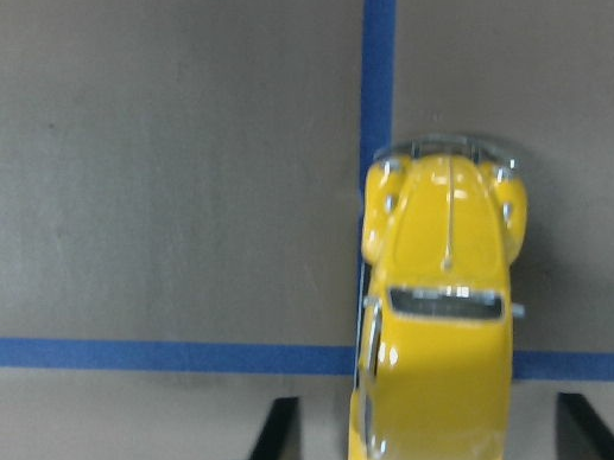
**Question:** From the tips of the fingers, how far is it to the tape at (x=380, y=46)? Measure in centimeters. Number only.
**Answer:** 11.6

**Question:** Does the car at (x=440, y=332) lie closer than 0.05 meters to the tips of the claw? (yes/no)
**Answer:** yes

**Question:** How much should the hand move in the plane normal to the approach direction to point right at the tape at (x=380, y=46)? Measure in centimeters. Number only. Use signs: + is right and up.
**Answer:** -1.3, 11.2

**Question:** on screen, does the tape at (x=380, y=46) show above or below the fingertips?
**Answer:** above

